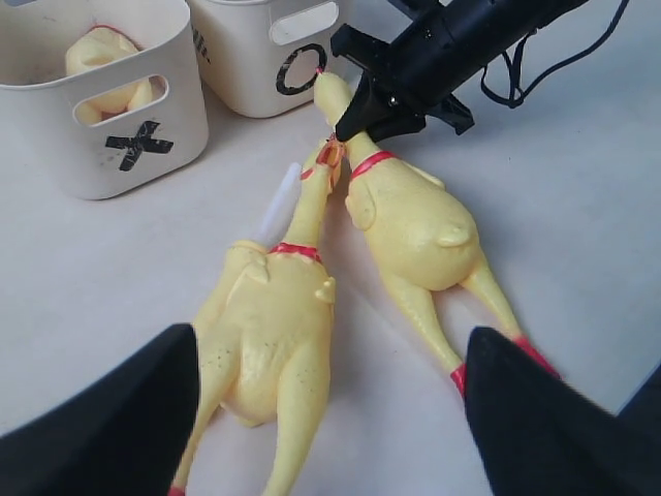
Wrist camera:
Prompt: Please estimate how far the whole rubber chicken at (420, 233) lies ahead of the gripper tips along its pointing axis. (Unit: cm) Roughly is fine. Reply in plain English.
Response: 26 cm more.

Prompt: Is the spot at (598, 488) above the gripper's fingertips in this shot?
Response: No.

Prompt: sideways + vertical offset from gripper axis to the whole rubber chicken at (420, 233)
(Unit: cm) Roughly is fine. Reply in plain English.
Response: It's 7 cm to the right and 7 cm down in the gripper's frame.

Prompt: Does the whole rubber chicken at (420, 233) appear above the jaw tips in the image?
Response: Yes.

